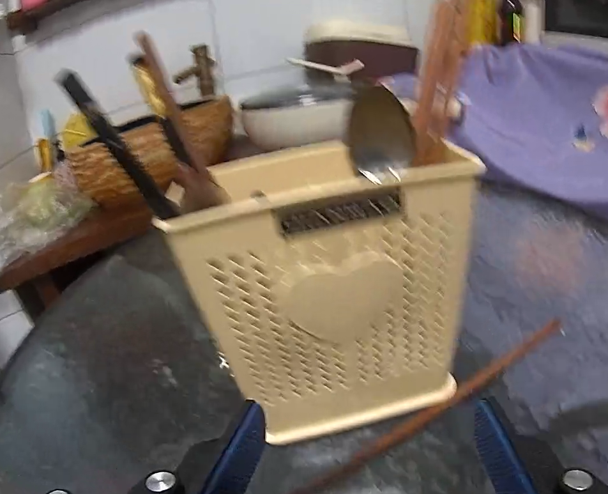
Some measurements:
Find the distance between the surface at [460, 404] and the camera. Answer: ~22.3 centimetres.
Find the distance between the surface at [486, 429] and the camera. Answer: ~8.9 centimetres.
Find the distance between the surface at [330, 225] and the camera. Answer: ~15.8 centimetres.
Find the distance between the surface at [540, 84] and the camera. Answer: ~74.8 centimetres.
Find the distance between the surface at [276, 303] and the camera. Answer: ~17.3 centimetres.
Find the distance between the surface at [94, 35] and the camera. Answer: ~86.1 centimetres.
